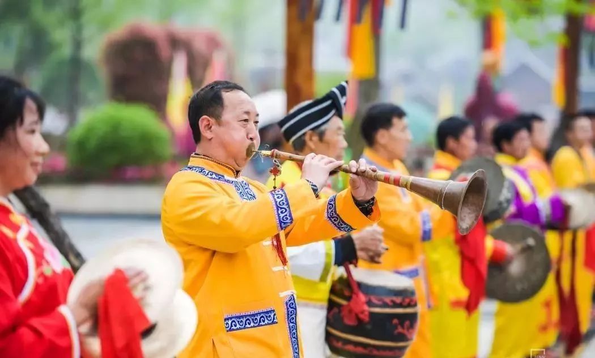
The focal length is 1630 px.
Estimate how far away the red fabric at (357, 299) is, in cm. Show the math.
Edge pixels: (350, 264), (349, 325)
Physical span ≈ 30.2 cm
Apparent span = √((350 − 349)² + (325 − 264)²) = 61 px
Distance = focal length × physical span / apparent span = 1630 × 30.2 / 61 = 807.0 cm
